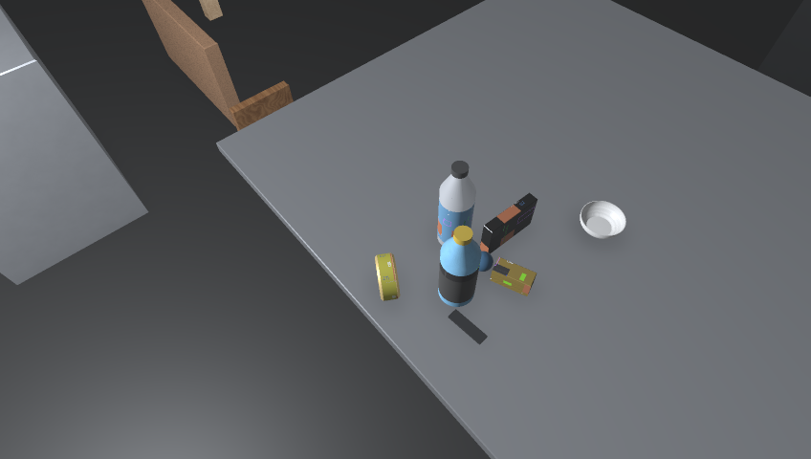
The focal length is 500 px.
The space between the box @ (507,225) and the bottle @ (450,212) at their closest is 27 mm.
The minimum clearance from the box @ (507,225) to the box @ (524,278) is 30 mm.
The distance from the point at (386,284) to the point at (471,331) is 172 mm.
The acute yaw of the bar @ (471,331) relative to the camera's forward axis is 43 degrees.
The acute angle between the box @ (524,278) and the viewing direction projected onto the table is 59 degrees.
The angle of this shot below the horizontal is 55 degrees.
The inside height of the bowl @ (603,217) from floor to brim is 29 mm.
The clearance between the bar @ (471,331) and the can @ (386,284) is 95 mm.
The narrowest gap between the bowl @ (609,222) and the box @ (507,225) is 93 mm.
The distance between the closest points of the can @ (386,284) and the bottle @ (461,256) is 73 mm.
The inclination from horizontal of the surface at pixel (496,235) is 89 degrees.
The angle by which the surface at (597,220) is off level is 3 degrees.
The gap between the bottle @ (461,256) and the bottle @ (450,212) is 57 mm.
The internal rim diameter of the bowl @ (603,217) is 85 mm.
